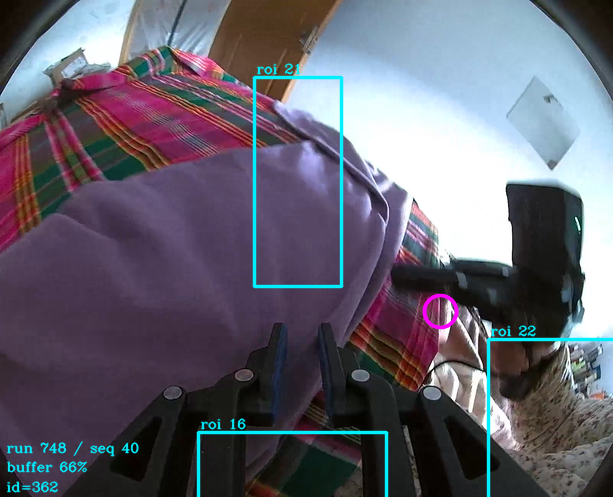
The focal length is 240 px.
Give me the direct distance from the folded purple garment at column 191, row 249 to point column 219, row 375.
3.0in
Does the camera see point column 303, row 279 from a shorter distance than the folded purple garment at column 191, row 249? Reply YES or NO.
NO
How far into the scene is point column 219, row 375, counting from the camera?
4.3in
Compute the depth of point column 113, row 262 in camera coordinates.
3.9in
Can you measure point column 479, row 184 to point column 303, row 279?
55.4in
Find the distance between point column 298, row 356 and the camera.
5.3in
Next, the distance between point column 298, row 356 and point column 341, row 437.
2.5in
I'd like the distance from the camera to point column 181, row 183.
5.9in
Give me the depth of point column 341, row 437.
4.7in
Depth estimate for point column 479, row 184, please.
39.7in
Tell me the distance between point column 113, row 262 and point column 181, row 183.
3.2in
